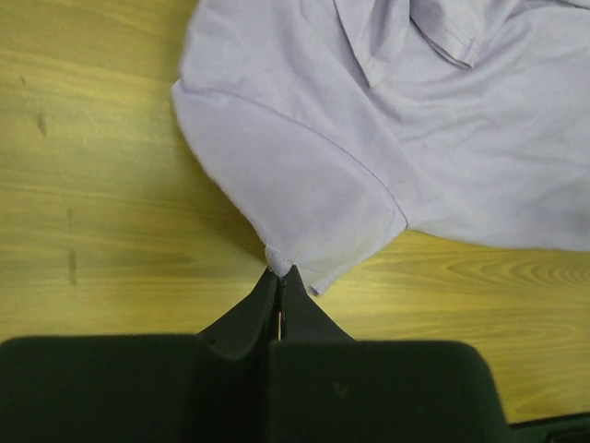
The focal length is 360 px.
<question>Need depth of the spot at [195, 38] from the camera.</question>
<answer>240 mm</answer>
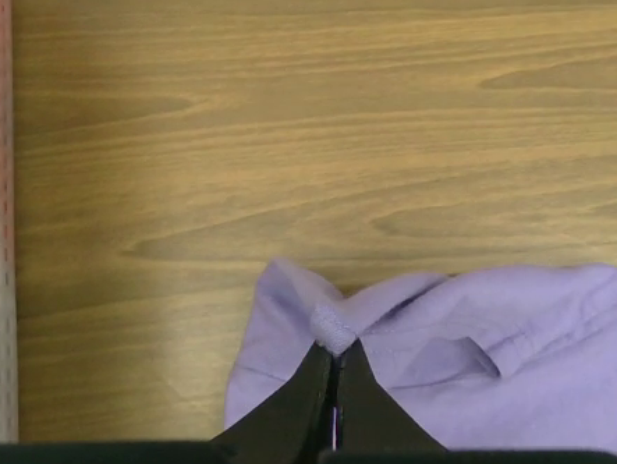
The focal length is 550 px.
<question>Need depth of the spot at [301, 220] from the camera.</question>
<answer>273 mm</answer>
